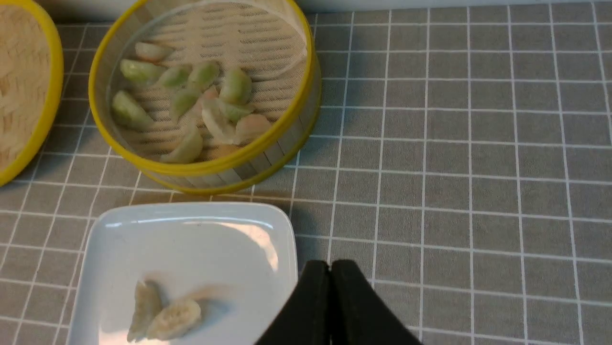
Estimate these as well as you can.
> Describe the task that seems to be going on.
Dumpling-like pieces seem to be being moved between a steamer and a white plate.
> From where this photo was taken, how far away is the basket at pixel x=205, y=167? Give it in millimetres. Roughly is fine.
442 mm.
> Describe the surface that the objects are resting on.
They are on a grey tiled surface with light grout lines.
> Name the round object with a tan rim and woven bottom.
a bamboo steamer basket
